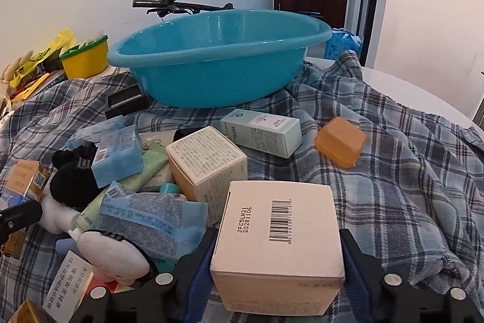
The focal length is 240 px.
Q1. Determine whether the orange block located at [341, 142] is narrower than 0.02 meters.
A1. No.

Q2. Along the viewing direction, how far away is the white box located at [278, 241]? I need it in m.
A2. About 0.102 meters from the camera.

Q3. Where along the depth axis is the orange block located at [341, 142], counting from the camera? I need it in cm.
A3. Roughly 19.4 centimeters.

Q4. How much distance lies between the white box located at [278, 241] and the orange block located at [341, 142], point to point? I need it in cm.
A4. ~12.1 centimeters

